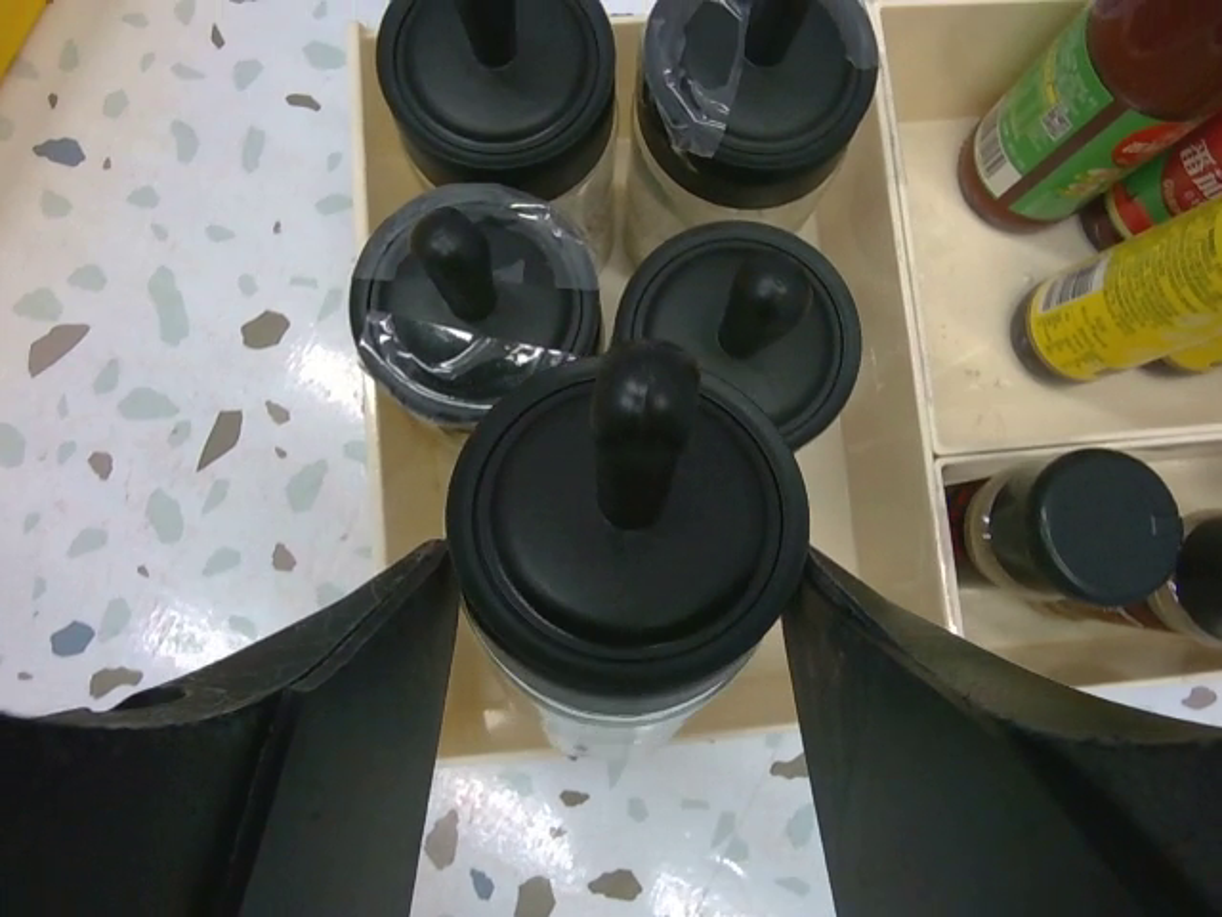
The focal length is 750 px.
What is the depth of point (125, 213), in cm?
29.5
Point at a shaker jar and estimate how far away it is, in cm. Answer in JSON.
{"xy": [625, 507], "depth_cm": 10.9}
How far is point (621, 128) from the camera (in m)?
0.234
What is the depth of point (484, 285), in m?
0.161
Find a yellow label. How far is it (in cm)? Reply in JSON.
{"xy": [1138, 304], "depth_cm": 23.5}
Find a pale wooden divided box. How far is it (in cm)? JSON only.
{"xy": [936, 277], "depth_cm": 30.3}
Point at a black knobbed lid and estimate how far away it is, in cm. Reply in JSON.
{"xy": [739, 295], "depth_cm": 15.3}
